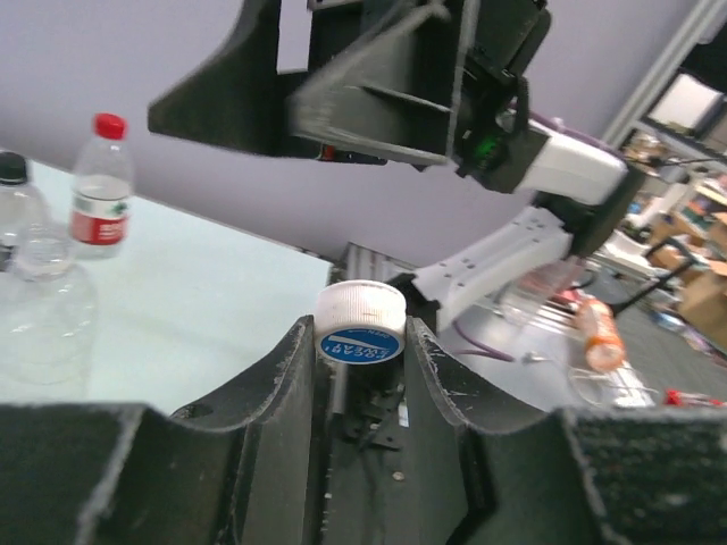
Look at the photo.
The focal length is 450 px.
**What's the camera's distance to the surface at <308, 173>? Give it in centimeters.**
Roughly 74.5 centimeters.

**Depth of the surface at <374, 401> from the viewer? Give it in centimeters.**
Roughly 52.9 centimeters.

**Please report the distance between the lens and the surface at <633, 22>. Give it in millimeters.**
It's about 617 millimeters away.

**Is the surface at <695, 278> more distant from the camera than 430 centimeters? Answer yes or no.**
no

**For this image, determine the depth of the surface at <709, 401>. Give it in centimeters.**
Around 184.1 centimeters.

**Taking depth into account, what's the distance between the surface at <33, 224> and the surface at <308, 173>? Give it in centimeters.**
Looks like 40.8 centimeters.

